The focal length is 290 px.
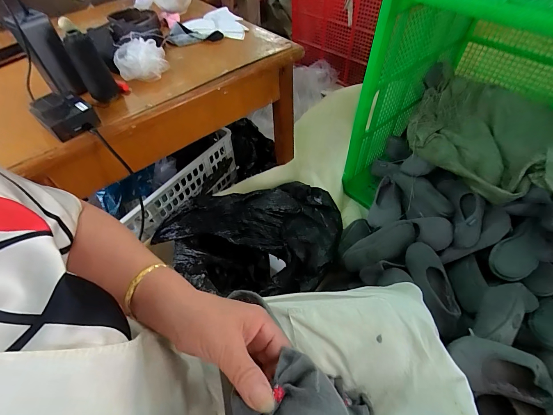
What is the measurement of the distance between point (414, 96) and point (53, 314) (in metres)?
1.140

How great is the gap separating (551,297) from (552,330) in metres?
0.098

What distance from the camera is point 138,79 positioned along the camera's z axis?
55.6cm

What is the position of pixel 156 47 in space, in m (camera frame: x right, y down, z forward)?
(-0.238, -0.319, 0.572)

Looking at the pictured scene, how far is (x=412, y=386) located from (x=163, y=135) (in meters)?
0.590

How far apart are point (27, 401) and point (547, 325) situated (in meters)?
0.978

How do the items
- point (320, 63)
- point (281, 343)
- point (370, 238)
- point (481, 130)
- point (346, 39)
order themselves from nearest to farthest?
point (281, 343) → point (370, 238) → point (481, 130) → point (346, 39) → point (320, 63)

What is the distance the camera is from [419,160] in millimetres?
949

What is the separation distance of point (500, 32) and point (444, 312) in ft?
2.938

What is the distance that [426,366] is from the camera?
15.61 inches

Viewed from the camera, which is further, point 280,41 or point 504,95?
point 504,95

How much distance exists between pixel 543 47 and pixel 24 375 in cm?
135.4

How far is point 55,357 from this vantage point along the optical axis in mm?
163

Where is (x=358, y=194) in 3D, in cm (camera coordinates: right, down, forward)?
(31.8, -4.9, 111.6)

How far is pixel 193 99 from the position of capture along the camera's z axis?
54.8 cm

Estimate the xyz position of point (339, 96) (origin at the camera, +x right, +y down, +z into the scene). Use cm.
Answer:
(31.1, -55.4, 143.0)

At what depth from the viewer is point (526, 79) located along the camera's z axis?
956 mm

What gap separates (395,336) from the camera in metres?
0.390

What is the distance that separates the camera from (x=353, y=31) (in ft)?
4.409

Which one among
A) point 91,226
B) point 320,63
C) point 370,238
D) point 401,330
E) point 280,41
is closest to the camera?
point 91,226

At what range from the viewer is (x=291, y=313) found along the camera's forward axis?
40.7 centimetres

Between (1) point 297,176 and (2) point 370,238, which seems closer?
(2) point 370,238

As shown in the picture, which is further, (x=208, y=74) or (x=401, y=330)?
(x=208, y=74)
